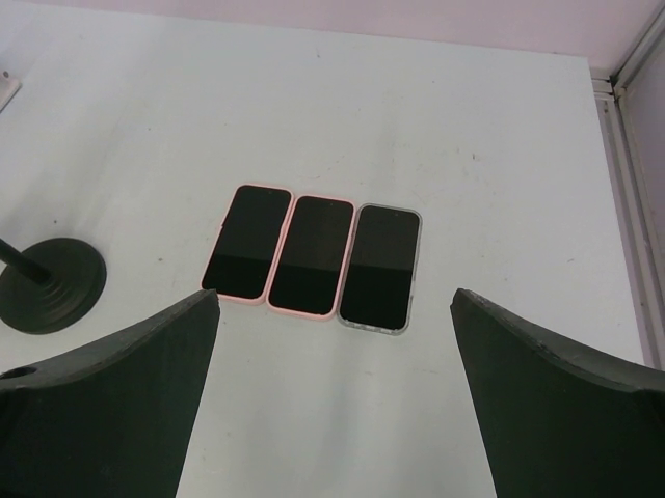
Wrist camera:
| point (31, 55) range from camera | 64.1 centimetres |
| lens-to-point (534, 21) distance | 59.0 centimetres |
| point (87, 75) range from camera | 61.8 centimetres |
